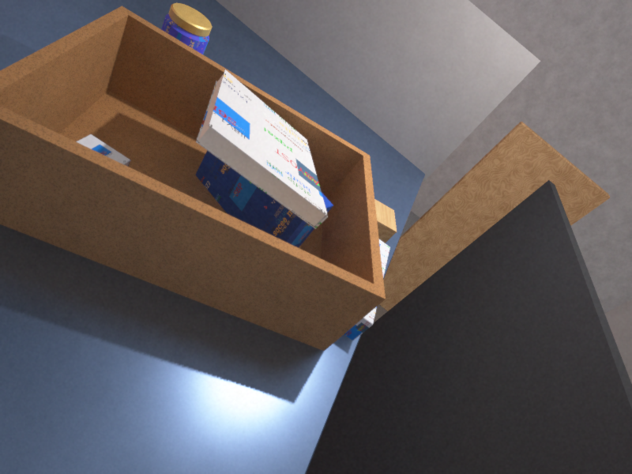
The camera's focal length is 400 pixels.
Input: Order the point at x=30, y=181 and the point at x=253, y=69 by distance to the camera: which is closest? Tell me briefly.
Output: The point at x=30, y=181 is nearer.
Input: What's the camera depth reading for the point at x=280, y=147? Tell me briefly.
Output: Roughly 46.6 centimetres.
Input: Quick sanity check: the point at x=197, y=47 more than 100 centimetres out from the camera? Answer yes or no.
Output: no
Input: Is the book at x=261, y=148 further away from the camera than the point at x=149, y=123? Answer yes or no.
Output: no
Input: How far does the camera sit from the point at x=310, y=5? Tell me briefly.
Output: Estimated at 99.2 centimetres.
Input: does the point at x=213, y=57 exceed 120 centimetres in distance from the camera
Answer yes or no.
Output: no
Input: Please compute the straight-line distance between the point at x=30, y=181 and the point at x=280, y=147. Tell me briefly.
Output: Straight line: 24.6 centimetres.
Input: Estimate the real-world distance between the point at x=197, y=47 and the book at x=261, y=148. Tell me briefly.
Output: Close to 30.4 centimetres.
